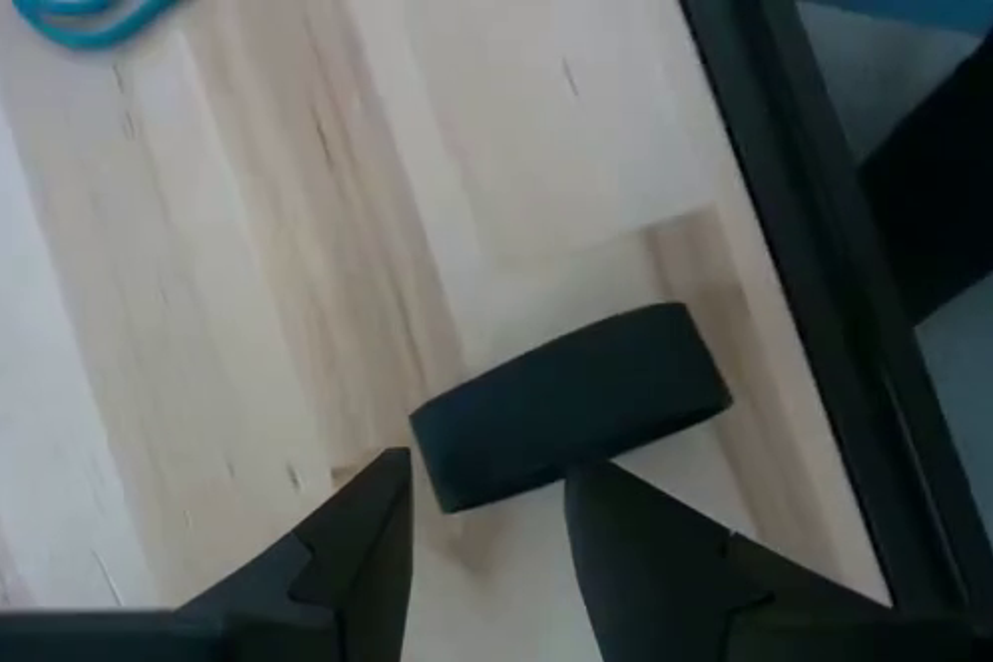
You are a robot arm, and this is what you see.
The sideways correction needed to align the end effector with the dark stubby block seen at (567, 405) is 1.4 centimetres right.
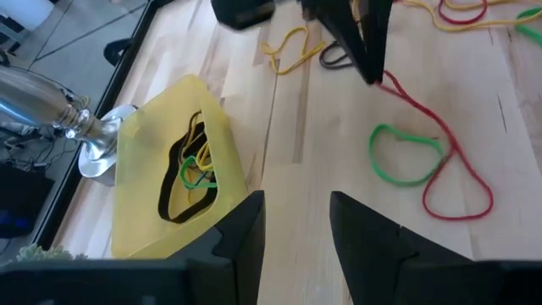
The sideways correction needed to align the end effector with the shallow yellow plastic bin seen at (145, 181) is 16.7 centimetres left.
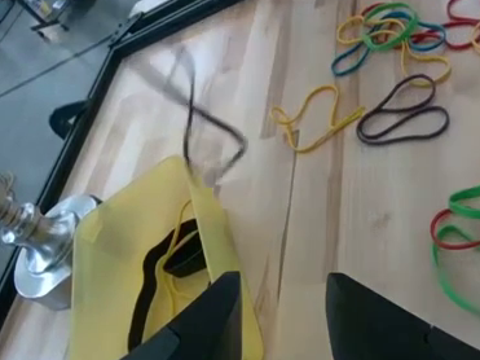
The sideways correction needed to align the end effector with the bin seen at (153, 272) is 9.6 centimetres left.
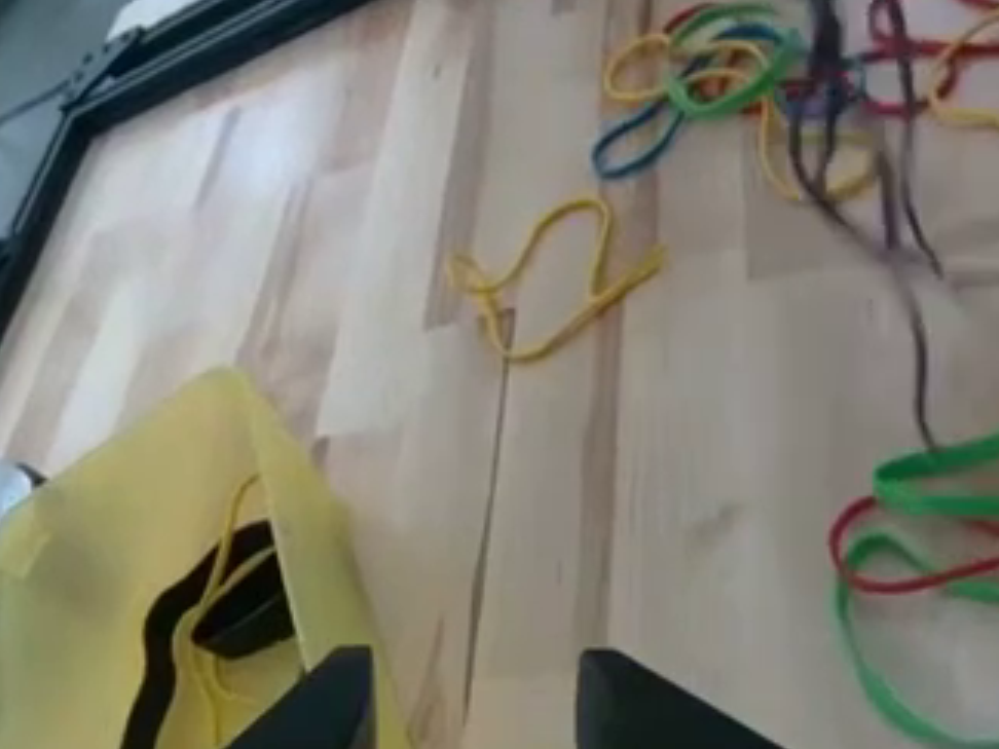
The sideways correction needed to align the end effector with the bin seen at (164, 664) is 9.5 centimetres left.
